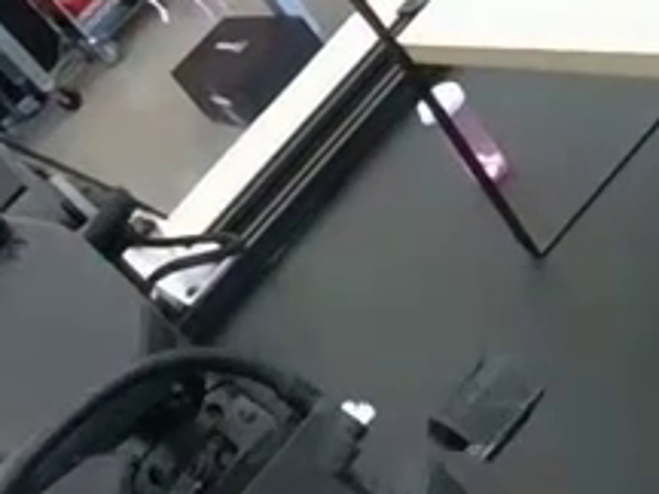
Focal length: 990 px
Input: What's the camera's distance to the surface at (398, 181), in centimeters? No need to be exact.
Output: Approximately 67 cm
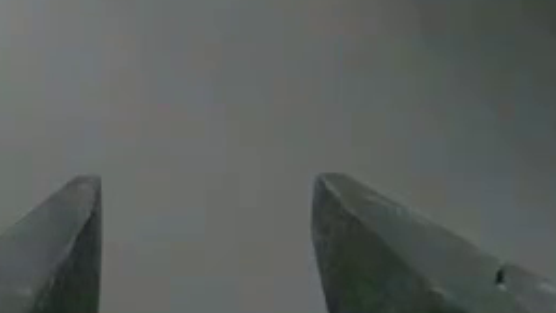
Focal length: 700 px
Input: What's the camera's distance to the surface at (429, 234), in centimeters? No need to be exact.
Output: Approximately 9 cm
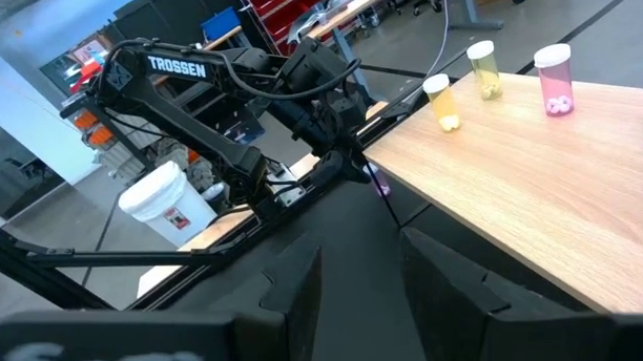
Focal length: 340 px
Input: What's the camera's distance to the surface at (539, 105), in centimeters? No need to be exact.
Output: Approximately 34 cm
